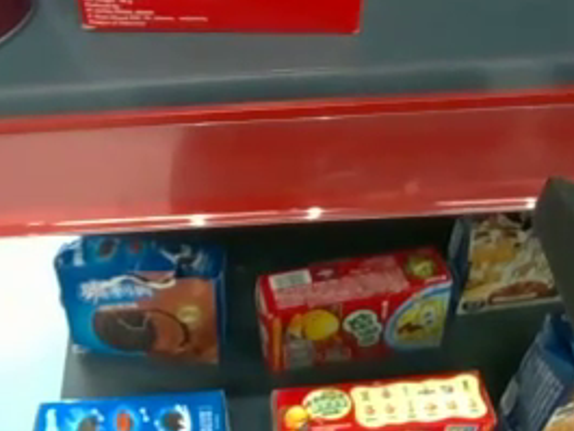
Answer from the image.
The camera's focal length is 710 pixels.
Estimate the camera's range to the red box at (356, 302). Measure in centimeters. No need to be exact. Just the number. 52
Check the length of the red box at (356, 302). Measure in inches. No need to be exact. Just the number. 6
